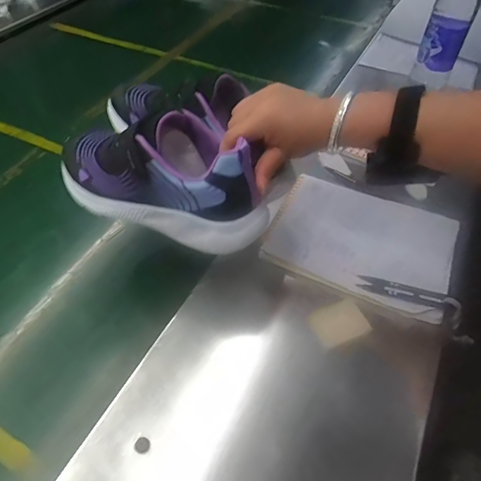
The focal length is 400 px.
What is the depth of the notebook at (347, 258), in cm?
49.1
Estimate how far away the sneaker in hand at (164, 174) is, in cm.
39.5
